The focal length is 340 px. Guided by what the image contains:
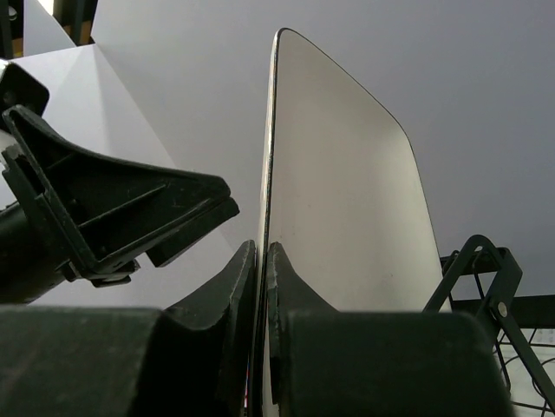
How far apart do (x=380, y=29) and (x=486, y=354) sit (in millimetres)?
491

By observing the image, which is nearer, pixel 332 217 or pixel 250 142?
pixel 332 217

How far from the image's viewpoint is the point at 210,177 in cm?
20.0

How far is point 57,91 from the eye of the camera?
81.1cm

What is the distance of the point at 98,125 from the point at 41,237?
0.761m

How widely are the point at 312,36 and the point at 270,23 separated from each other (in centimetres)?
8.2

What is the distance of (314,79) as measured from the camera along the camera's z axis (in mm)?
235

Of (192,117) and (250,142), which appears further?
(192,117)

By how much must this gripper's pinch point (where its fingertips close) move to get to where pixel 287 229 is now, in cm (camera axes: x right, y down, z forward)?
(1.1, -0.8, 2.8)

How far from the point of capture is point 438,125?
44.7cm

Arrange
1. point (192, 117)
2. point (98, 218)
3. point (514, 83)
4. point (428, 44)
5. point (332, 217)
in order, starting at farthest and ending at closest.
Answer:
point (192, 117), point (428, 44), point (514, 83), point (332, 217), point (98, 218)

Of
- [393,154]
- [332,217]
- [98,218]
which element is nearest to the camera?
[98,218]

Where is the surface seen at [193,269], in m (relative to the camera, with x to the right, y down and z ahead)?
(-0.216, 0.143, 0.870)

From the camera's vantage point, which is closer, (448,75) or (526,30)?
(526,30)

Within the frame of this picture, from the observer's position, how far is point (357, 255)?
21.1 centimetres

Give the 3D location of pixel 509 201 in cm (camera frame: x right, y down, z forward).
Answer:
(30.1, -1.5, 43.6)

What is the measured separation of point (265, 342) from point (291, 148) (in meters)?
0.122

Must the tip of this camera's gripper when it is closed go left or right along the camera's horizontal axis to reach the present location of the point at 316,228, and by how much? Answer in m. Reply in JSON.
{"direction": "right", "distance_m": 0.028}

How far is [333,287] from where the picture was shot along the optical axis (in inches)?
7.41

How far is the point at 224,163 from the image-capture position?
31.19 inches

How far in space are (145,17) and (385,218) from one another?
0.727 metres

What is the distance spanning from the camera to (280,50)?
214 mm

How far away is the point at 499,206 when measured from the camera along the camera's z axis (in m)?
0.447

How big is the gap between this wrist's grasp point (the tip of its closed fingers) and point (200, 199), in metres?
0.064

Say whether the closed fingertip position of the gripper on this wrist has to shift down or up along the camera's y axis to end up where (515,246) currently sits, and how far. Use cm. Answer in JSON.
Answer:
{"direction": "down", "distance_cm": 2.8}

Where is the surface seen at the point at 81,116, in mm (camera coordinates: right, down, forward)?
(-482, -237, 823)

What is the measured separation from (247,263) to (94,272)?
10.7cm
